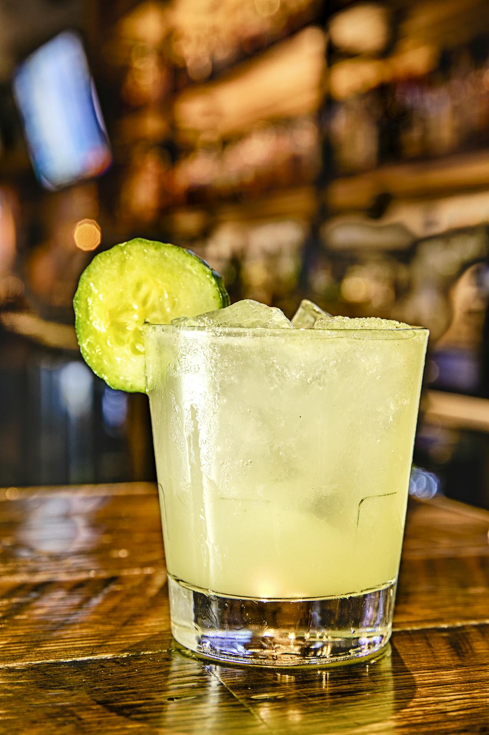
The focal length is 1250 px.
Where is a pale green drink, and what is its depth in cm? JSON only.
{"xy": [283, 484], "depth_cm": 36.9}
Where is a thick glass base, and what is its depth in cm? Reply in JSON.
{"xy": [280, 625], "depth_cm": 36.8}
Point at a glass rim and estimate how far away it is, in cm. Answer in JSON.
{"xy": [281, 331], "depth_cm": 36.4}
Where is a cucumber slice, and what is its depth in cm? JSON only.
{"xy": [138, 302], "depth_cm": 42.1}
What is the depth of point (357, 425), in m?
0.38
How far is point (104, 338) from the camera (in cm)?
42.5
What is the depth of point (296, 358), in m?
0.37
